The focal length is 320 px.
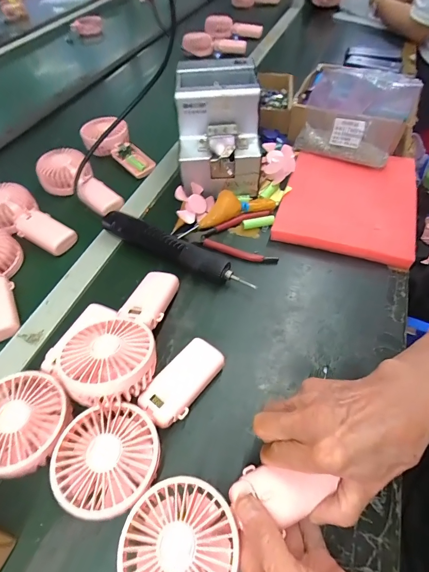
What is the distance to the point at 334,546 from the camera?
0.267 meters

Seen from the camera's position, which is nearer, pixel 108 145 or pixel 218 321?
pixel 218 321

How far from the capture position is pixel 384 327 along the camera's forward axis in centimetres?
38.9

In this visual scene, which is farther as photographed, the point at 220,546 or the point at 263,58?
the point at 263,58

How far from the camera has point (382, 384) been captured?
0.255 metres

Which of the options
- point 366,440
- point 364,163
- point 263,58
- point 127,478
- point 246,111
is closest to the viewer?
point 366,440

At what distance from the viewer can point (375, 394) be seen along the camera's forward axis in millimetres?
248

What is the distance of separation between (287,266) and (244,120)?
0.768ft

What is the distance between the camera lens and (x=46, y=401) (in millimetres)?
303

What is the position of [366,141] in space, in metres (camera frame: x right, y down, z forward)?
(0.249, -0.236, 0.526)

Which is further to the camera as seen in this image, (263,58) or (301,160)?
(263,58)

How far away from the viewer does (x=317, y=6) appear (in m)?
1.044

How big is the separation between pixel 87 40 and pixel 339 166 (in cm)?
106.9

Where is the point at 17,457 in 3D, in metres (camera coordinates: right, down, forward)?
(-0.168, 0.147, 0.275)

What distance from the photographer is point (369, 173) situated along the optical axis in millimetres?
530

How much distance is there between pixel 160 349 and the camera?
386 mm

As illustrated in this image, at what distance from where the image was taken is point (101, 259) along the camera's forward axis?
0.473 metres

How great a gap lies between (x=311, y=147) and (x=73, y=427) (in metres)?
0.551

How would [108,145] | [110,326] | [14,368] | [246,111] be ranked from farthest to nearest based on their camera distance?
[108,145] → [246,111] → [14,368] → [110,326]

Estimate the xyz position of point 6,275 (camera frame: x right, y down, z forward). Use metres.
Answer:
(-0.287, -0.014, 0.445)

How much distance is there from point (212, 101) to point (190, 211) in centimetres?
15.8

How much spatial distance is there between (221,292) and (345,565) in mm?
292
